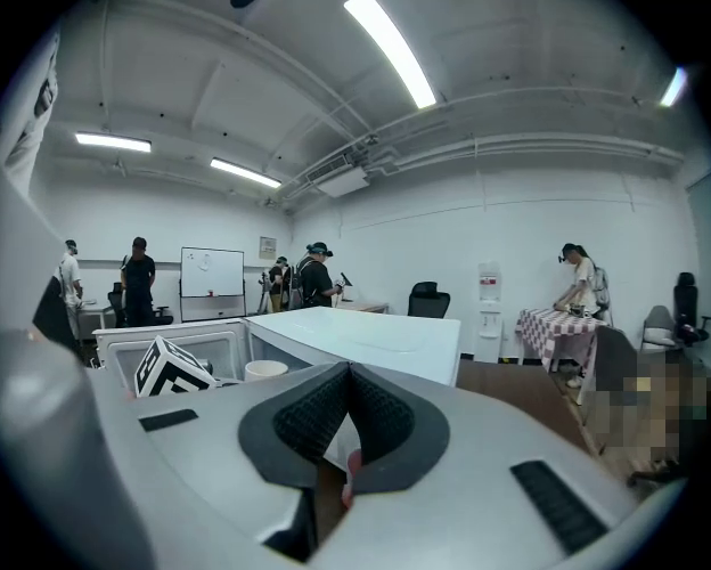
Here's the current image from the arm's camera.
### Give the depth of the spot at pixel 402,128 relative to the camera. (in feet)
6.4 ft.

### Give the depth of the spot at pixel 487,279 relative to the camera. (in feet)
6.1 ft.

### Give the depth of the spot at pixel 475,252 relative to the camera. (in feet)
6.7 ft.

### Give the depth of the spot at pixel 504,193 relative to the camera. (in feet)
5.7 ft.

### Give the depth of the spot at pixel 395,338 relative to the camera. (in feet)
0.9 ft.

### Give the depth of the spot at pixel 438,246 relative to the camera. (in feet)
7.6 ft.

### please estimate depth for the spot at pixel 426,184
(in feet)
7.8 ft.

